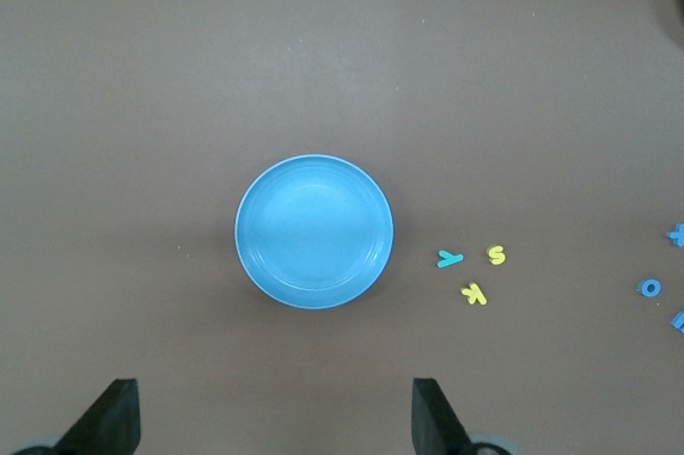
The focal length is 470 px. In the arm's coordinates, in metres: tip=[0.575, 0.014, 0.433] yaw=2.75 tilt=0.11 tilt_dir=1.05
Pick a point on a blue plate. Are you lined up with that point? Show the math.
Blue plate: at (316, 232)
Where the gripper would land: (302, 196)
Gap right in the image ≈ 0.017 m
Gap up in the image ≈ -0.047 m
Image right, in the arm's axes = (cos(yaw), sin(yaw)) = (cos(2.75), sin(2.75)) = (-0.924, 0.382)
Image up, in the arm's axes = (-sin(yaw), cos(yaw)) = (-0.382, -0.924)
Move = gap right * image right + gap up * image up = 0.017 * (-0.924, 0.382) + (-0.047) * (-0.382, -0.924) = (0.002, 0.050) m
Goal = tip + move = (0.575, 0.014) + (0.002, 0.050) = (0.577, 0.064) m
Length of the move = sqrt(0.002^2 + 0.050^2) = 0.050 m
Lined up (within 0.02 m)? 0.050 >= 0.02, so no
